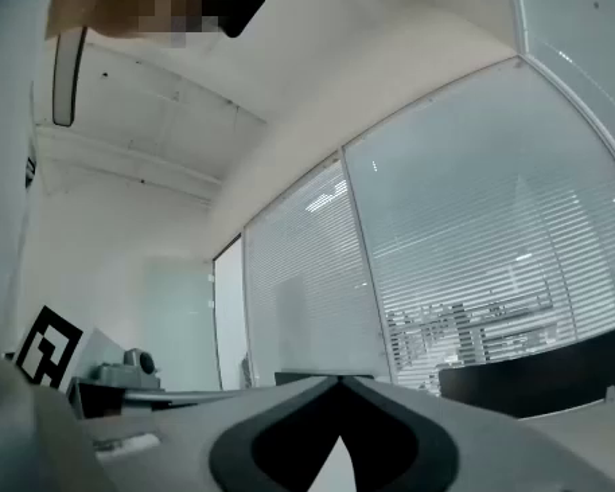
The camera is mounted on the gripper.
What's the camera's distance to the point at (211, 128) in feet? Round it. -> I'd estimate 7 feet.
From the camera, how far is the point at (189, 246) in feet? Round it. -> The depth is 8 feet.
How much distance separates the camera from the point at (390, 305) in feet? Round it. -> The depth is 3 feet.
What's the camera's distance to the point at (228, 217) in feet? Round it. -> 7 feet.
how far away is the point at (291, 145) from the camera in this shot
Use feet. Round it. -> It's roughly 6 feet from the lens.
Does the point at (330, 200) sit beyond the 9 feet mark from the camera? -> No
